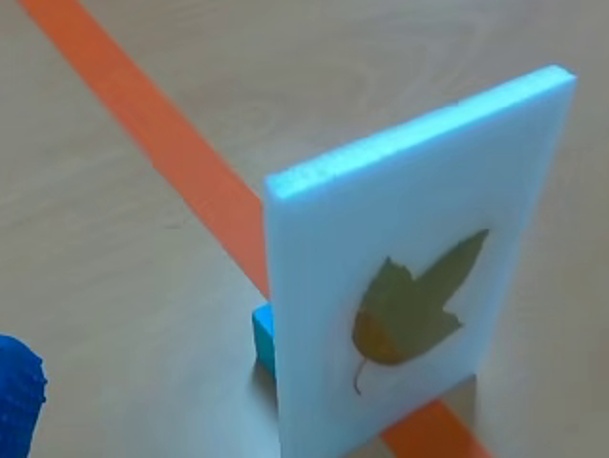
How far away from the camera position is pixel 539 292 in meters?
0.219

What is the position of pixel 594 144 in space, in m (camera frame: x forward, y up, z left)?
(0.263, 0.028, -0.098)

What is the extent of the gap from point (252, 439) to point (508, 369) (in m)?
0.072

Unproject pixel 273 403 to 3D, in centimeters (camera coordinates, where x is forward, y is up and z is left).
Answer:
(19.2, -4.6, 0.8)

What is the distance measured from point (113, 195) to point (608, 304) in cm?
15.3

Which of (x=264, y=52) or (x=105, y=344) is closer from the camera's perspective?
(x=105, y=344)

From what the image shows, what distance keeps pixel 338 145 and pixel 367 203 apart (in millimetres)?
137

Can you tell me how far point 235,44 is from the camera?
0.969 feet

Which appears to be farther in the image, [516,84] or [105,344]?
[105,344]

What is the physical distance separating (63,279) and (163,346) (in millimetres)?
39

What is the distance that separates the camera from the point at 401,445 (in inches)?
7.27

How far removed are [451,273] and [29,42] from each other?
20.9cm

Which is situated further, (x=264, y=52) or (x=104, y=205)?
(x=264, y=52)

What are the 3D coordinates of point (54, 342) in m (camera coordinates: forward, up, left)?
(0.203, -0.031, 0.069)

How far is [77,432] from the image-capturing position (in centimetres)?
18.5

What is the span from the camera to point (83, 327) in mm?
206

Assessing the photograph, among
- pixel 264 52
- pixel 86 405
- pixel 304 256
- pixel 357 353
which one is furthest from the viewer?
pixel 264 52

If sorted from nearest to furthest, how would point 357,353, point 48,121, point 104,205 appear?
point 357,353, point 104,205, point 48,121

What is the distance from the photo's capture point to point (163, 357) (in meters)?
0.201

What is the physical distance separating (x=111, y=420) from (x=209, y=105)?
0.125m

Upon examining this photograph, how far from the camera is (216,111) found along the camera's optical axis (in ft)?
0.882

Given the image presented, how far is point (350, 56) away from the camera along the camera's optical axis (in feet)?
0.959

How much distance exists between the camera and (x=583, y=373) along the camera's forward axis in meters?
0.201
